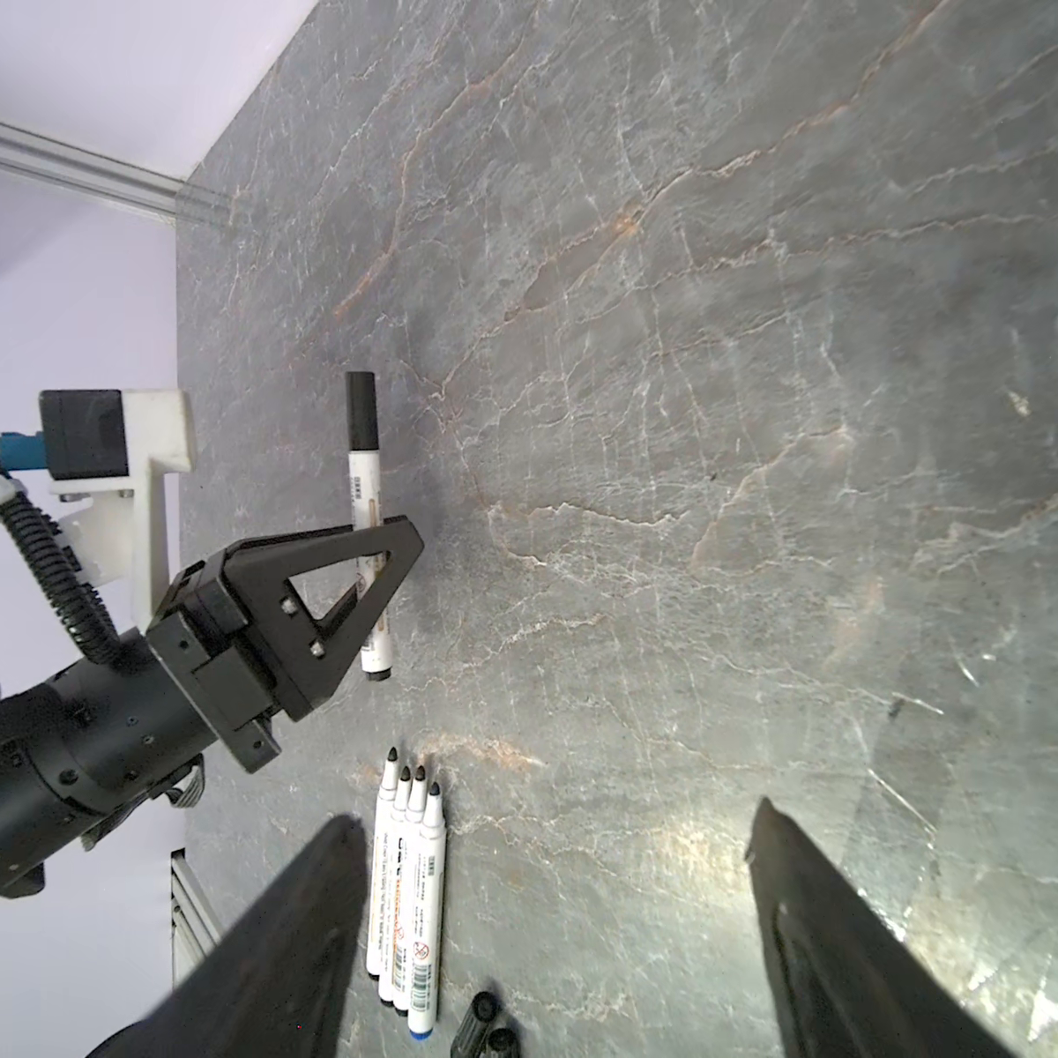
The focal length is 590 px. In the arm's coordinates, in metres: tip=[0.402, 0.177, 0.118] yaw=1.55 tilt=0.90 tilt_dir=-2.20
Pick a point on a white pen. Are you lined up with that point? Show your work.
White pen: at (386, 784)
Going straight down, the gripper lands at: (815, 699)
Error right in the image ≈ -0.223 m
Error up in the image ≈ -0.089 m
Image right, in the arm's axes = (cos(yaw), sin(yaw)) = (cos(1.55), sin(1.55)) = (0.021, 1.000)
Image up, in the arm's axes = (-sin(yaw), cos(yaw)) = (-1.000, 0.021)
Move = error right × image right + error up × image up = -0.223 × (0.021, 1.000) + (-0.089) × (-1.000, 0.021) = (0.084, -0.225) m
New position = tip + move = (0.402, 0.177) + (0.084, -0.225) = (0.486, -0.048) m
Distance to move = √(0.084² + (-0.225)²) = 0.240 m
Lined up (within 0.02 m)? 0.240 ≥ 0.02, so no
